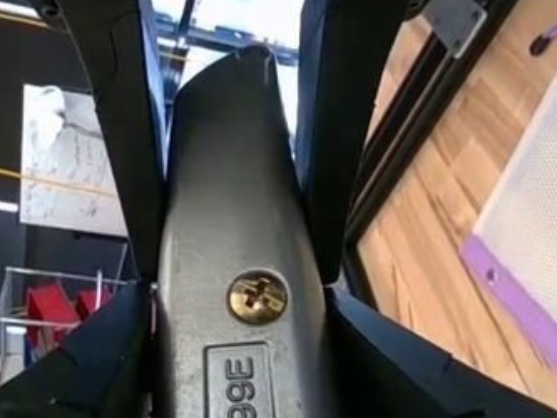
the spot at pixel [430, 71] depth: 0.648 meters.
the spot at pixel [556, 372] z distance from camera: 0.450 meters.
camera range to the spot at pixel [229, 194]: 0.101 meters.
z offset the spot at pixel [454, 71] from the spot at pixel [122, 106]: 0.502 meters.
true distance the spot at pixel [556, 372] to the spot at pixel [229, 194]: 0.431 meters.
